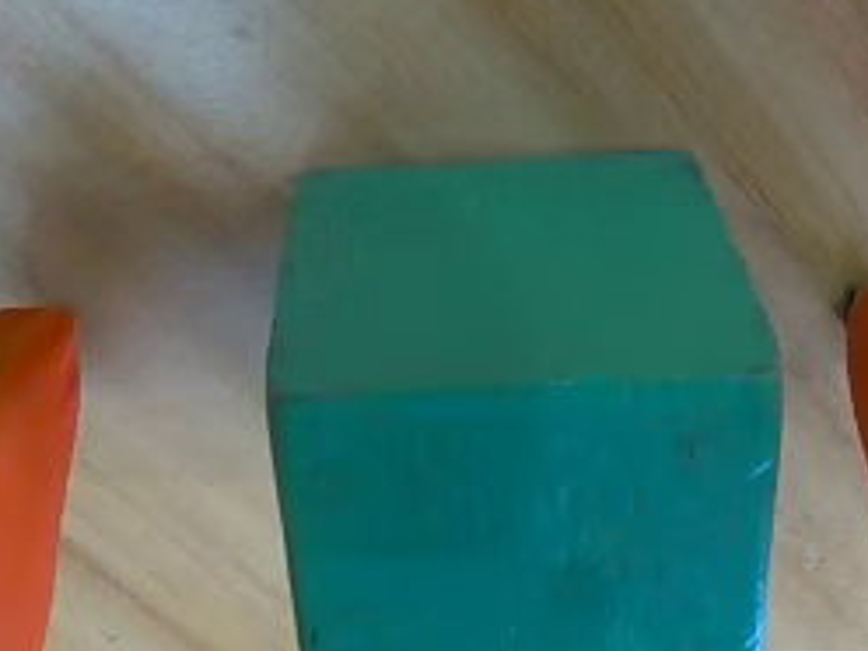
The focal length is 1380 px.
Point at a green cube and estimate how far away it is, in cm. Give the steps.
Location: (526, 383)
Opposite edges: (275, 440), (782, 416)
Size in the image = √((782 - 275)² + (440 - 416)²) = 508 px
Real size ≈ 3.8 cm
Depth = focal length × real size / size in the image = 1380 × 3.8 / 508 = 10.3 cm
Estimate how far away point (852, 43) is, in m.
0.133
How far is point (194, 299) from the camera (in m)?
0.148
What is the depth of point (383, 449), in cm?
10.4
